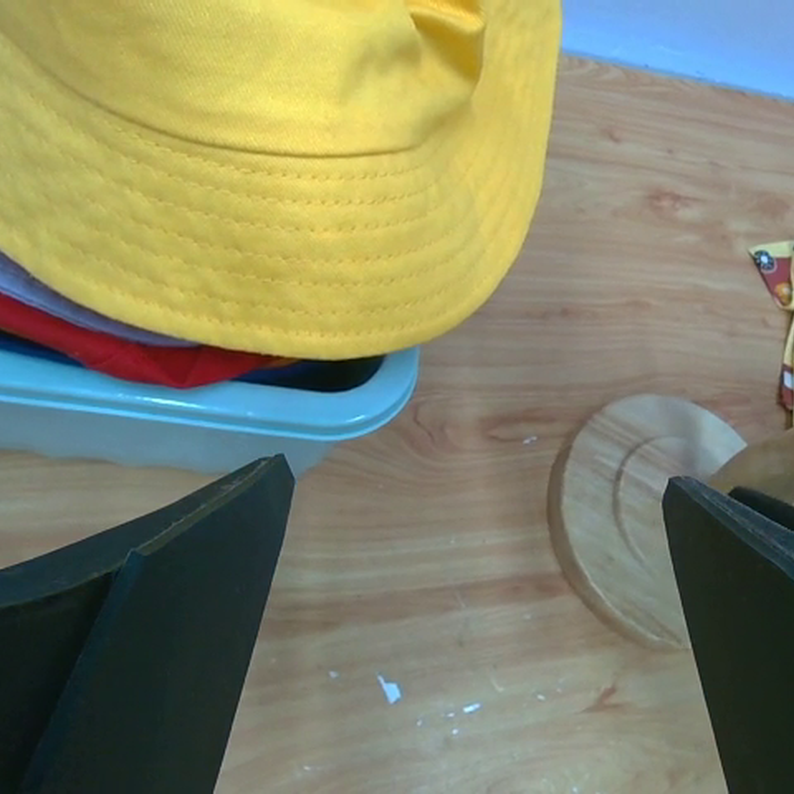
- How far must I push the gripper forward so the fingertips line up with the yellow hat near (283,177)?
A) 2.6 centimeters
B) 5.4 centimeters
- B
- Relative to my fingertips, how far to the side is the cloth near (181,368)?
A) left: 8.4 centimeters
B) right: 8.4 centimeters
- A
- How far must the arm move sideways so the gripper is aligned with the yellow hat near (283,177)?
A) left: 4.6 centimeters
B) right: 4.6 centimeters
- A
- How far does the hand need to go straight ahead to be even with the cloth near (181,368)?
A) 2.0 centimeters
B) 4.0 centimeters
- B
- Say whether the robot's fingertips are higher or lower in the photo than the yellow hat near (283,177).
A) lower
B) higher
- A
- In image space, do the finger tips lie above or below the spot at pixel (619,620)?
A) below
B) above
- B
